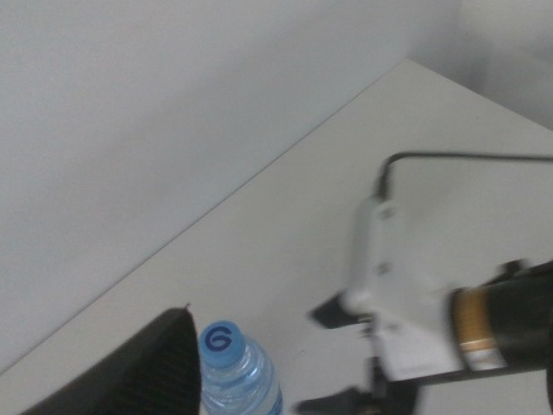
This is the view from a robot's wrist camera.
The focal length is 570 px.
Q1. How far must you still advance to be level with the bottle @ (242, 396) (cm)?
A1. about 25.9 centimetres

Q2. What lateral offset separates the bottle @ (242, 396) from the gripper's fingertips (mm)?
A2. 90 millimetres to the left

